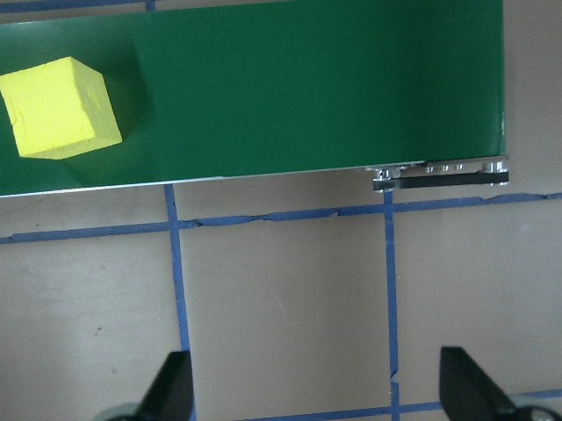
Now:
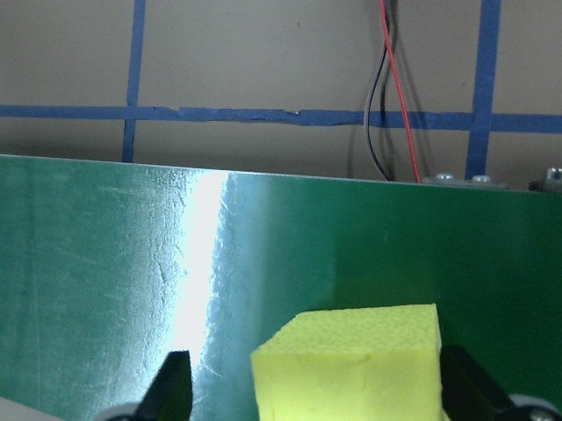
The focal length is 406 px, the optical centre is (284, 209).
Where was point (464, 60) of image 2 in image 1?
out of view
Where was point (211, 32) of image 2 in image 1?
out of view
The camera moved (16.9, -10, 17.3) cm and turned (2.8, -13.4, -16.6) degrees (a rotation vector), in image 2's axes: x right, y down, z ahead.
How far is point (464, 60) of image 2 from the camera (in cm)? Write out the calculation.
Same point in image 1: out of view, so can't triangulate
Depth by eye ≈ 21.7 cm
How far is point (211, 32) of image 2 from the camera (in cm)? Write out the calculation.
Same point in image 1: out of view, so can't triangulate
Depth by eye ≈ 24.9 cm
